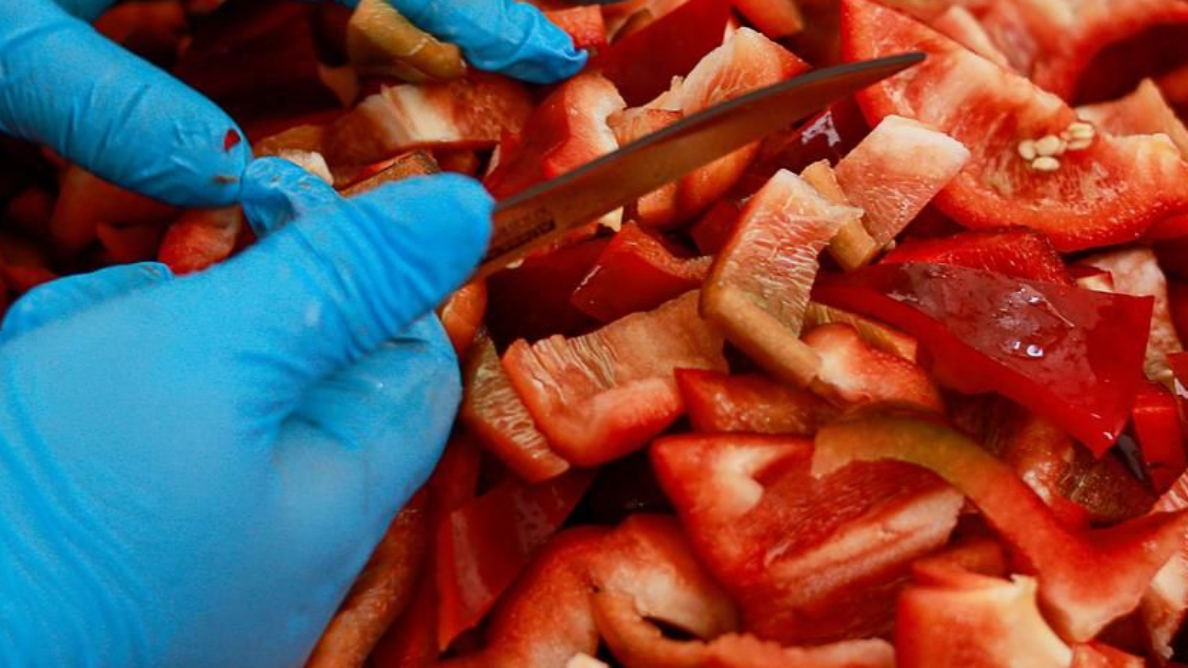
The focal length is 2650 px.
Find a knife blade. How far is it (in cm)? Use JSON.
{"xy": [672, 155], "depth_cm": 47.1}
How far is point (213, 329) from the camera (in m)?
0.46
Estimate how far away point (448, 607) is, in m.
0.47
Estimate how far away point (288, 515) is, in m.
0.46
